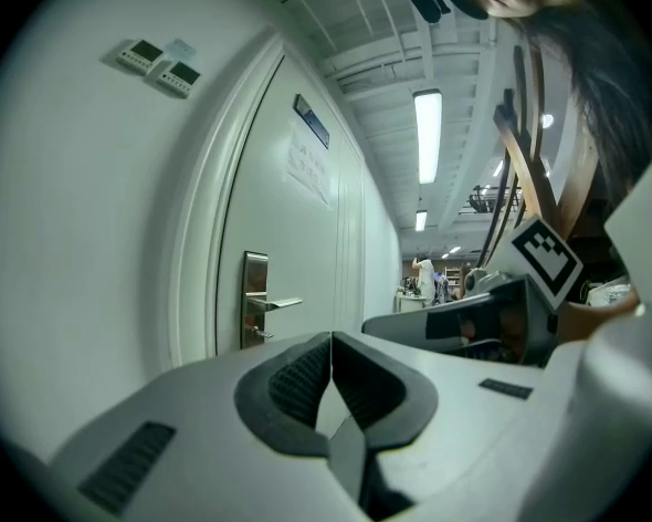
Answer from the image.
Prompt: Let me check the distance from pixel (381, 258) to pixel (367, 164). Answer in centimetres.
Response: Approximately 108.6 cm.

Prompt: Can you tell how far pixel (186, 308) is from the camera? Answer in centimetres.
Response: Approximately 24.0 cm.

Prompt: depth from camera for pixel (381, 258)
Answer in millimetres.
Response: Approximately 1970 mm.

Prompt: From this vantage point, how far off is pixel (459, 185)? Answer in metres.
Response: Approximately 1.904 m.

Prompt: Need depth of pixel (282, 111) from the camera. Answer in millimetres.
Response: Approximately 444 mm.

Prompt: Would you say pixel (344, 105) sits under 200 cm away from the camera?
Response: Yes.

